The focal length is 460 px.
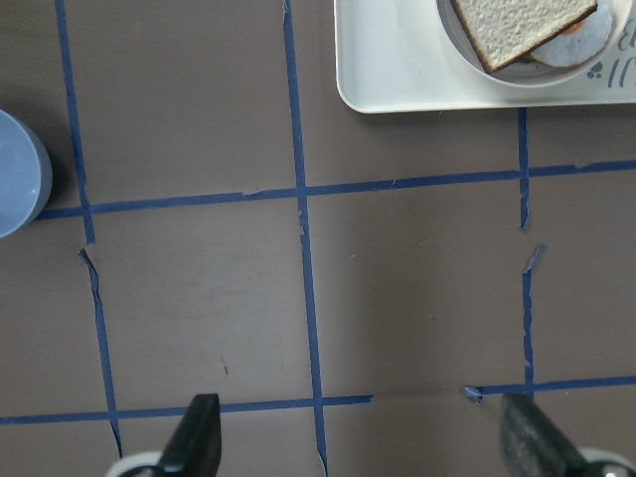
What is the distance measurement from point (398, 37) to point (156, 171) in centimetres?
29.8

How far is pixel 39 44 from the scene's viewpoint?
1.627 ft

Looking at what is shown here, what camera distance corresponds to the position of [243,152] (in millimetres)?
504

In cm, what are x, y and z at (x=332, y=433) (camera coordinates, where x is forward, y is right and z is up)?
(53.6, 1.4, -22.5)

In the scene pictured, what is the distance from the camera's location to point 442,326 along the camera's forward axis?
0.516m

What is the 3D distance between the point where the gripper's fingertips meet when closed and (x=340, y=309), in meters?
0.360

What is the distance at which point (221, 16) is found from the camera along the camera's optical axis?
19.22 inches

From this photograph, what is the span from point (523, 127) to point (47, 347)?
1.932 feet

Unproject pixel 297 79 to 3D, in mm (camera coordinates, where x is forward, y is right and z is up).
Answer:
(494, -25, 172)

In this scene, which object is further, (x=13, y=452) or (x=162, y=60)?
(x=13, y=452)

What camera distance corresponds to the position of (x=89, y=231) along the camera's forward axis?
0.517m

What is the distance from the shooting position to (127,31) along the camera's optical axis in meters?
0.492

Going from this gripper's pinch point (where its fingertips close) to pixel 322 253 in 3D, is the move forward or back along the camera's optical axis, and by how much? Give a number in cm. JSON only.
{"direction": "forward", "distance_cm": 35.3}

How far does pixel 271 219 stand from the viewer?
1.676 ft

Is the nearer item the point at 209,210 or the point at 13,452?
the point at 209,210

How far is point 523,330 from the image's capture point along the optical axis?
51.2 centimetres

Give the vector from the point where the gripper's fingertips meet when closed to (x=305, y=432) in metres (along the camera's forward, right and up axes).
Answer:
(0.376, -0.030, -0.166)

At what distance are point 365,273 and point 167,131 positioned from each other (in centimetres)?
26.7

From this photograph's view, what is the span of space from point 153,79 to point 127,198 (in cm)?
13.3

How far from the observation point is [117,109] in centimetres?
50.2

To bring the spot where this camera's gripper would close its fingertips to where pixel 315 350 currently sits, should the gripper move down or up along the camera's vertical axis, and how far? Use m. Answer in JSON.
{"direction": "down", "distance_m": 0.068}

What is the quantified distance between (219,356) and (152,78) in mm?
317

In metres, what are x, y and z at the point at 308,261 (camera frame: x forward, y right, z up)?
(0.515, -0.014, -0.024)

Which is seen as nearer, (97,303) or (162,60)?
(162,60)

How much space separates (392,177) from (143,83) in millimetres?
287
